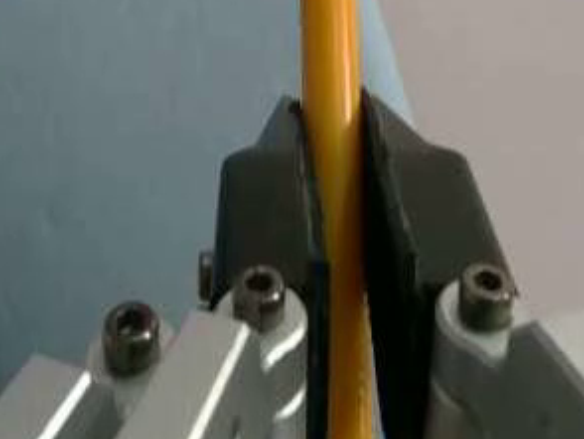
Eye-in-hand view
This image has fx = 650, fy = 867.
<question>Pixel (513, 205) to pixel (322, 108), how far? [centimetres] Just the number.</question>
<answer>56.0</answer>
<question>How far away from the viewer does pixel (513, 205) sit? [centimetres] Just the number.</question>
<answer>64.0</answer>
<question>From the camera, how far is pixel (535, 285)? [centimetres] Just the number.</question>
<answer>64.3</answer>
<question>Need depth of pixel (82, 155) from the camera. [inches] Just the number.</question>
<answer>20.1</answer>
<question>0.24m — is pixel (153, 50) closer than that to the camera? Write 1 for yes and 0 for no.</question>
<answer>0</answer>
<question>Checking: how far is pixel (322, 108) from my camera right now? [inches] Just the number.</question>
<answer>4.7</answer>
